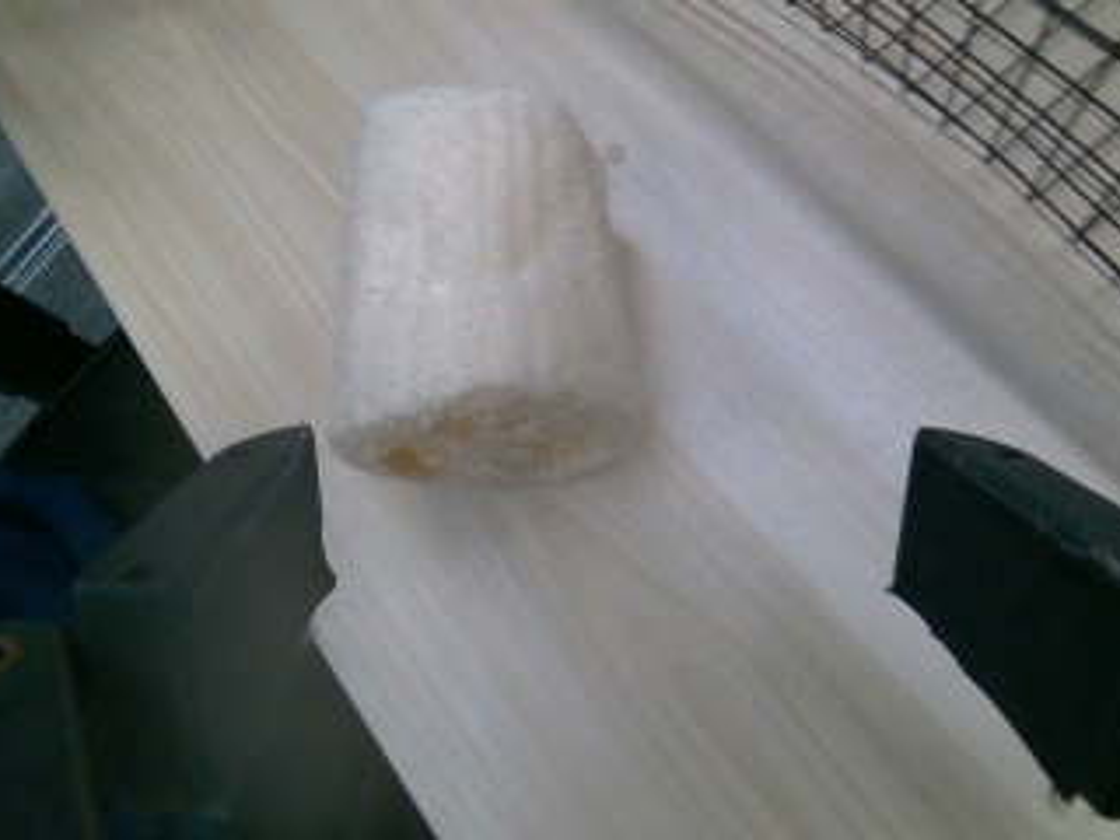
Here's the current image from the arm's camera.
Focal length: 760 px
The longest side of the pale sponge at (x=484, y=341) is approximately 86 millimeters.
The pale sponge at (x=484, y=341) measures 57 millimeters across.
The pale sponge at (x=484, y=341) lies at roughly 140 millimeters from the camera.
